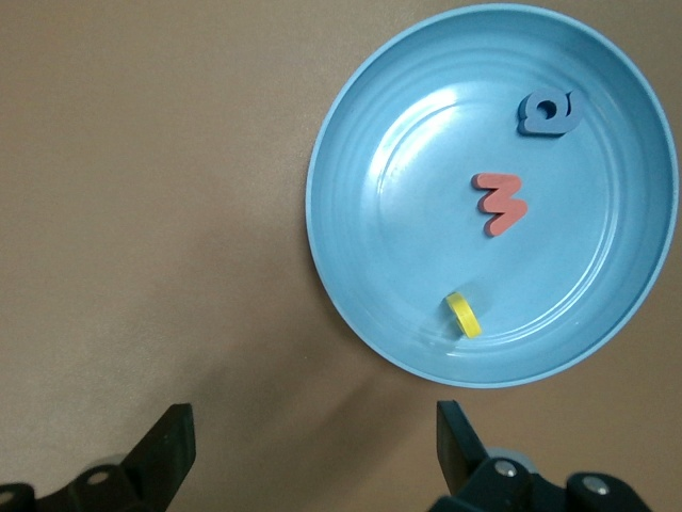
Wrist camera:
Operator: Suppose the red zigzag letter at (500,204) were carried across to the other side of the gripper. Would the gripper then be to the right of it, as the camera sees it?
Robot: yes
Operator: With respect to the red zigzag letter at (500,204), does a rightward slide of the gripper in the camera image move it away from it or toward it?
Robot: toward it
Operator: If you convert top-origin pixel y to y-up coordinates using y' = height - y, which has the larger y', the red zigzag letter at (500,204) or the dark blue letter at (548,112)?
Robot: the dark blue letter
